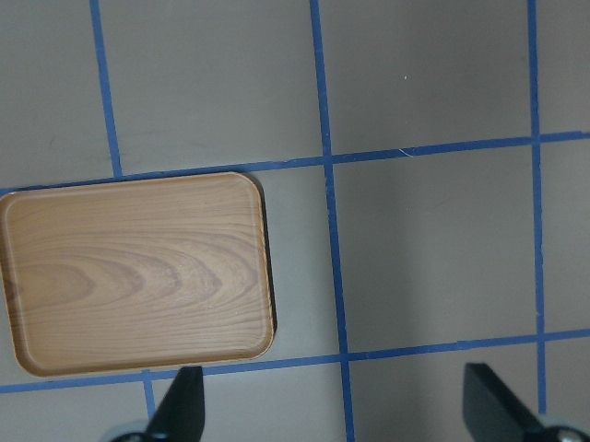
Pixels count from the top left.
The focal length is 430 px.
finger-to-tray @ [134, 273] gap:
40.5 centimeters
